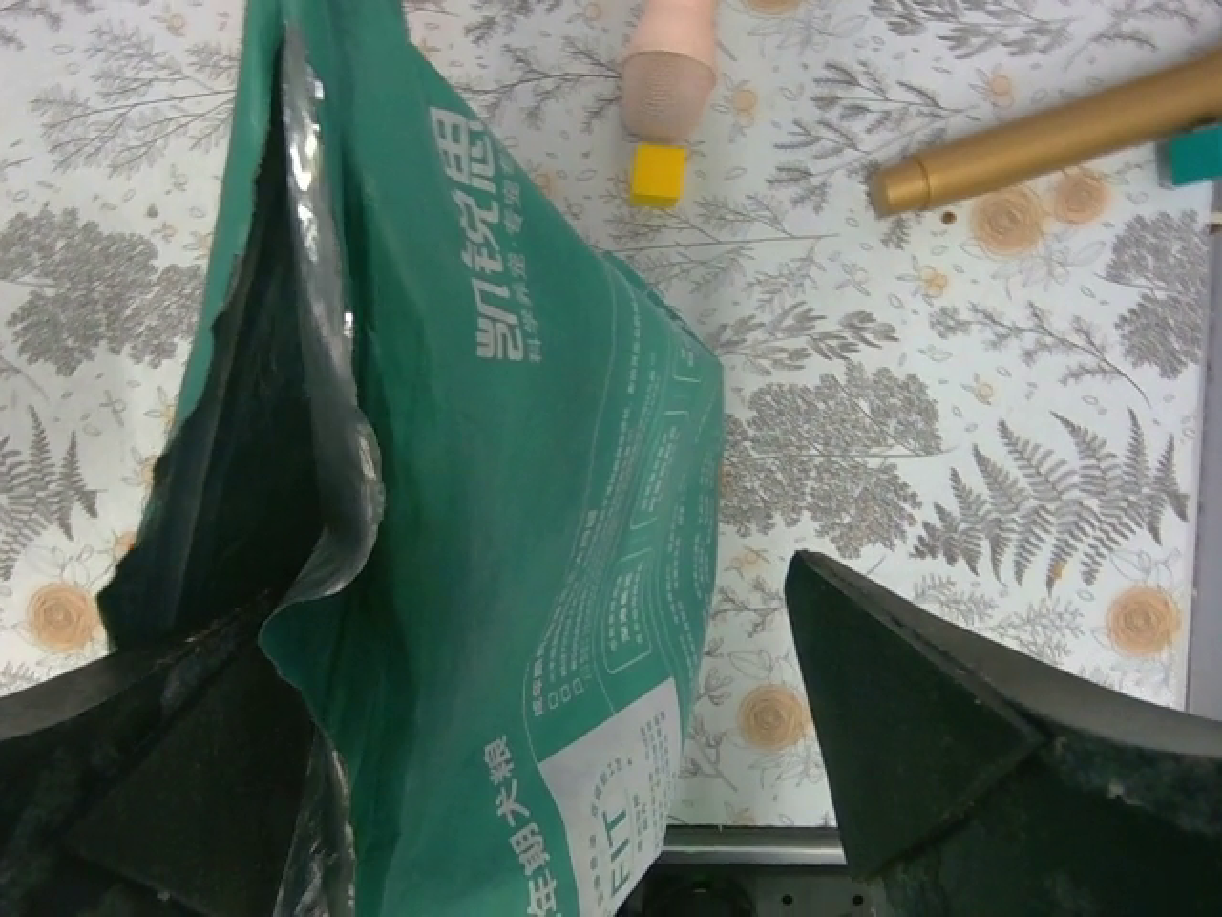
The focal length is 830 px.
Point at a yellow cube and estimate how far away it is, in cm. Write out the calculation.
Position in the image: (659, 161)
Opposite edges: (653, 207), (660, 145)
Size in the image = sqrt((660 - 653)^2 + (207 - 145)^2) = 62 px
True size: about 3.1 cm
Distance = focal length * true size / size in the image = 830 * 3.1 / 62 = 41.5 cm
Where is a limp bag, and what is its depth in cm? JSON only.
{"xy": [491, 667], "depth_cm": 14.6}
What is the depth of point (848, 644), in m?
0.119
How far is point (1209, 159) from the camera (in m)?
0.419
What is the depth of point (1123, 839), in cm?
6.0
